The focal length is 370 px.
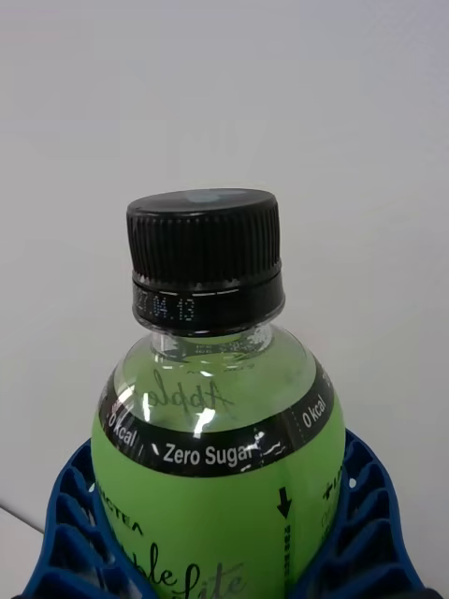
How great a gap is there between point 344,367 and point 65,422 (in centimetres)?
30.9

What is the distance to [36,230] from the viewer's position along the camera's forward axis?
32.4 centimetres

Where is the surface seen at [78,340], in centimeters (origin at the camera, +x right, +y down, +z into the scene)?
(-13.3, 3.6, 34.4)

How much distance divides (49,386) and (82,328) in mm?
103

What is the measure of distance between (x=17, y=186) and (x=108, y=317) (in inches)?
5.55

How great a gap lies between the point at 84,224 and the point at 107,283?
5.1 cm

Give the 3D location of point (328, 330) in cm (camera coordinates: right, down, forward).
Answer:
(7.1, 1.9, 24.2)

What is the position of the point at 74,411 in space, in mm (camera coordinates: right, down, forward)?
(-154, 115, 386)

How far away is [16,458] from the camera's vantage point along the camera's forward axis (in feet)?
1.572

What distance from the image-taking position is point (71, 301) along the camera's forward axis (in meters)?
0.330

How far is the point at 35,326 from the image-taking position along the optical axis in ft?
1.197

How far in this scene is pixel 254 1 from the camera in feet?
0.645

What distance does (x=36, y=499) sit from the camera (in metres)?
0.499

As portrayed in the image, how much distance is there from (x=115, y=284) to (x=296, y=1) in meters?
0.222

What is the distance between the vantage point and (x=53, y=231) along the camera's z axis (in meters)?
0.315

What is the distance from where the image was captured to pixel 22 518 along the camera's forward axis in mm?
538

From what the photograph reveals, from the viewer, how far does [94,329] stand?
32.9 cm

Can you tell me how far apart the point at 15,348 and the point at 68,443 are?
12.1 cm
